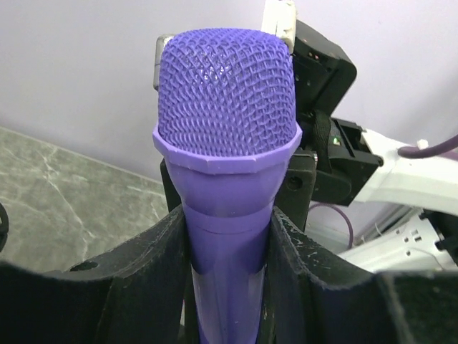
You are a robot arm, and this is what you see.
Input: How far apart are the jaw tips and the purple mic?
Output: About 7 centimetres.
